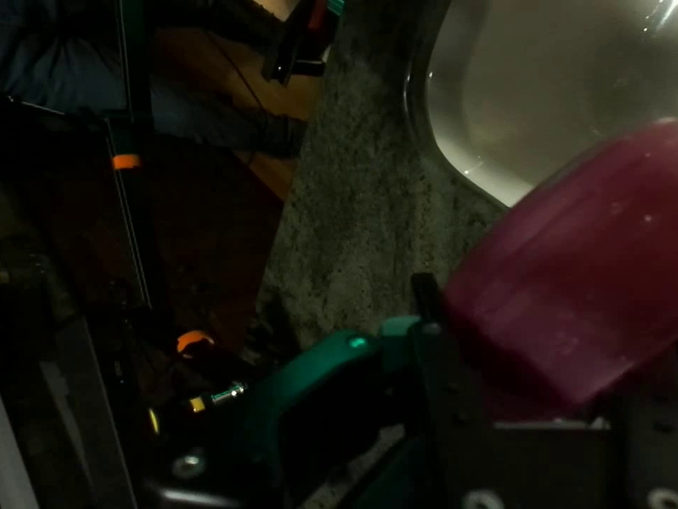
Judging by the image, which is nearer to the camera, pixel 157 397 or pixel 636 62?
pixel 157 397

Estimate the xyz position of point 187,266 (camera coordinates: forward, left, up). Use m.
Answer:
(1.413, 0.410, -0.032)

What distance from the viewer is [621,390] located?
0.093 metres

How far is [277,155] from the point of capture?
162.4 cm

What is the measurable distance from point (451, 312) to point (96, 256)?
4.784ft

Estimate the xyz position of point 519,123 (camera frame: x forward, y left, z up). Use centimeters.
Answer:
(40.4, -14.2, 10.3)

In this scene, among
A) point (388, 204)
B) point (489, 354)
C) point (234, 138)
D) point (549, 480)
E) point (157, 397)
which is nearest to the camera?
point (549, 480)

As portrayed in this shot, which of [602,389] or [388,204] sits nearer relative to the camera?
[602,389]

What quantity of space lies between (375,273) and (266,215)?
125.0 centimetres

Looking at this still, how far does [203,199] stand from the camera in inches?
64.88

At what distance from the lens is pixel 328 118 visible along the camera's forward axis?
0.443 meters

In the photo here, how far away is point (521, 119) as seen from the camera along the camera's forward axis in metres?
0.406

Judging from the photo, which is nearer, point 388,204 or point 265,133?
point 388,204

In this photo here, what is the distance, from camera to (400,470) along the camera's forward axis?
0.085m

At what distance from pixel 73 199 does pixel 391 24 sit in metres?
1.463

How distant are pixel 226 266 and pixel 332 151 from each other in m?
1.041

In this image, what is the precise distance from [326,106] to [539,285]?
363mm

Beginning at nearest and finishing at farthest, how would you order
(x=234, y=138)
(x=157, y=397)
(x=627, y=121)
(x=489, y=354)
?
(x=489, y=354), (x=157, y=397), (x=627, y=121), (x=234, y=138)

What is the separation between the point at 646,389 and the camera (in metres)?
0.091

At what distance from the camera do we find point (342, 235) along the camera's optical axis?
45.3cm

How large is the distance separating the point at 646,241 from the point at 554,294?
0.020m

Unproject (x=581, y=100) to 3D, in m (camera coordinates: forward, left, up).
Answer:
(0.441, -0.208, 0.133)

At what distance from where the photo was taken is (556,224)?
10.8 centimetres
